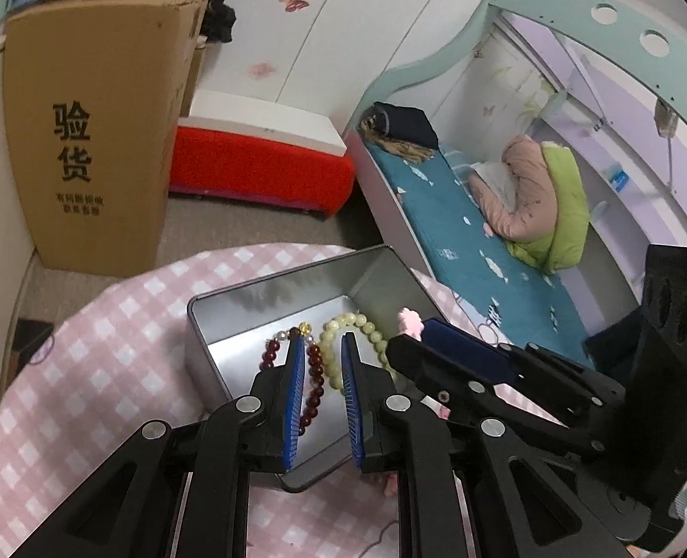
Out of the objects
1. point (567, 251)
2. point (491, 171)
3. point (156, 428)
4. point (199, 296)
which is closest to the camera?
point (156, 428)

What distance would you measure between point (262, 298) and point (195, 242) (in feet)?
3.373

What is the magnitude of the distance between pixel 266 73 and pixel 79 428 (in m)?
1.380

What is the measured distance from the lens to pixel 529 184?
120.6cm

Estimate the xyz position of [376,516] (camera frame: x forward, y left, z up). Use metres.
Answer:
(0.157, -0.026, -0.157)

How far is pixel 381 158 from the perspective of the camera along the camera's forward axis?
3.937 ft

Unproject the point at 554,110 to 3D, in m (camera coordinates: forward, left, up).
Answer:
(1.451, -1.444, 1.105)

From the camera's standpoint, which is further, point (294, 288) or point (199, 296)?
point (294, 288)

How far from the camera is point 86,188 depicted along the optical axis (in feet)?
1.771

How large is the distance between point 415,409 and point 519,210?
1.460 m

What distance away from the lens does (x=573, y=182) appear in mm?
1149

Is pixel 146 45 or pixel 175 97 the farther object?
pixel 175 97

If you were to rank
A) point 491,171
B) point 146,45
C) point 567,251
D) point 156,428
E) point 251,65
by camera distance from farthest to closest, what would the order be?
point 491,171 → point 567,251 → point 251,65 → point 146,45 → point 156,428

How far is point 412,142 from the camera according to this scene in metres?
1.259

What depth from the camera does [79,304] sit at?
692mm

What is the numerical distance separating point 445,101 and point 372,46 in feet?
1.725

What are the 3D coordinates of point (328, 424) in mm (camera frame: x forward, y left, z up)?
(184, 8, -95)

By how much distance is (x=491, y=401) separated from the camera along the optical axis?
0.097 m

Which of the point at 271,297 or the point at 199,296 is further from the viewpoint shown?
the point at 271,297

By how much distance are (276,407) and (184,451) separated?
29 millimetres

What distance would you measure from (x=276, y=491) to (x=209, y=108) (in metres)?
1.194

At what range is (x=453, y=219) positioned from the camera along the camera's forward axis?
1167 mm

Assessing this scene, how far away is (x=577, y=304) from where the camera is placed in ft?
4.622
